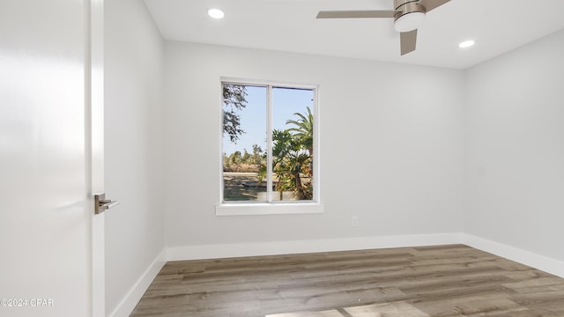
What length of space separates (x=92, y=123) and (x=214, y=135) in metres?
2.15

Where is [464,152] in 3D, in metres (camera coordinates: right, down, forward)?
(2.64, -0.08, 3.70)

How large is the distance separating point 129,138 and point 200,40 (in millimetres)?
1586

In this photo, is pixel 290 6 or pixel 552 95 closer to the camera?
pixel 290 6

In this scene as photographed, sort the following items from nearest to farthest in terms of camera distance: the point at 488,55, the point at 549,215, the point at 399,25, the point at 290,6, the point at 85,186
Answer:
the point at 85,186, the point at 399,25, the point at 290,6, the point at 549,215, the point at 488,55

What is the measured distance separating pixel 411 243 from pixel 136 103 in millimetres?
3657

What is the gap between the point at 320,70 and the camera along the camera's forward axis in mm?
3303

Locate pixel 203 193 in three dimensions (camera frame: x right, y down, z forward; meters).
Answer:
(-0.92, 0.41, 2.99)

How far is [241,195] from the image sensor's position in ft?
10.6

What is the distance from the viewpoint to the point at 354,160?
11.1ft

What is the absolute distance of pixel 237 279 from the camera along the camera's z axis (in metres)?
2.46

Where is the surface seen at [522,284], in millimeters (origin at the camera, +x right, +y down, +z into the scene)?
(2259, 1190, 2406)

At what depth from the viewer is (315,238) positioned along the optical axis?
326cm

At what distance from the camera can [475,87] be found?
3.58 m

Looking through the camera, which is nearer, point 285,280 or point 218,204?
point 285,280

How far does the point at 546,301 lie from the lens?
2.12 meters

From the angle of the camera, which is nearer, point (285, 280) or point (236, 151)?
point (285, 280)

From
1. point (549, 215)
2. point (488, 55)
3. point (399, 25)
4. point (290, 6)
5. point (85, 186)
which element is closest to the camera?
point (85, 186)

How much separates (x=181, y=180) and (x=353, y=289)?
83.5 inches

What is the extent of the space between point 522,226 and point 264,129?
10.7 ft

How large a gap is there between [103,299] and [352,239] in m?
2.89

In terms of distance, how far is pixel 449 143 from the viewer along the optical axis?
12.0 ft

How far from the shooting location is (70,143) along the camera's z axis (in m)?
0.76
